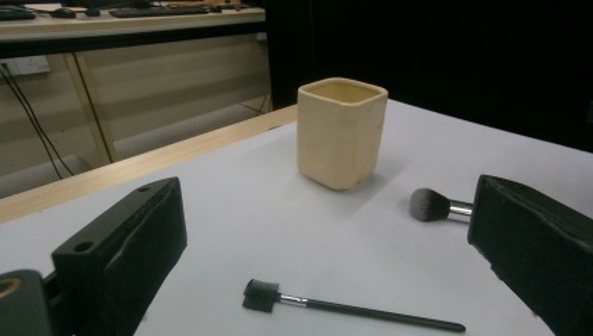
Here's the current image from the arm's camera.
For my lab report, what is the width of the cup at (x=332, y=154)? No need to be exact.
approximately 10 centimetres

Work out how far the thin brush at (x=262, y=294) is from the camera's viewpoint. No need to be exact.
approximately 24 centimetres

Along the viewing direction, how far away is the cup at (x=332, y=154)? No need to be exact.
approximately 33 centimetres

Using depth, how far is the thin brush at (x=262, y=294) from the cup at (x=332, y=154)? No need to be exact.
approximately 16 centimetres

